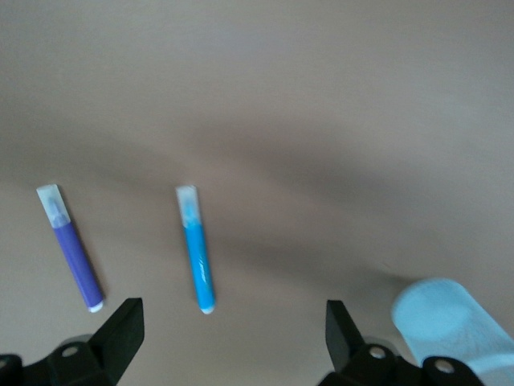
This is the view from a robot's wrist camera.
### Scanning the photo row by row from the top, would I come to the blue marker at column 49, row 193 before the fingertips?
Yes.

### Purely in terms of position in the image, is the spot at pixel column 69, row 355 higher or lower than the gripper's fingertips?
Lower.

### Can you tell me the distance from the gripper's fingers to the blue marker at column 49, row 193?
20.5 centimetres.

